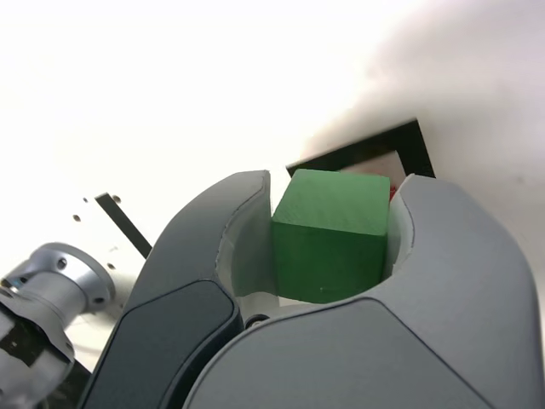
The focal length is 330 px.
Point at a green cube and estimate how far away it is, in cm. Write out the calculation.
Pixel: (329, 219)
Edges: (272, 233), (385, 241)
Apparent size = √((385 − 272)² + (241 − 233)²) = 113 px
Actual size ≈ 3.6 cm
Depth = focal length × actual size ÷ apparent size = 330 × 3.6 ÷ 113 = 10.5 cm
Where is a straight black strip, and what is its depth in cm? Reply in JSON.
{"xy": [105, 200], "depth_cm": 32.0}
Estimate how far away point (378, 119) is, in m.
0.222
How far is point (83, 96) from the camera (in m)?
0.263
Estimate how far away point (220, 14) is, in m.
0.208
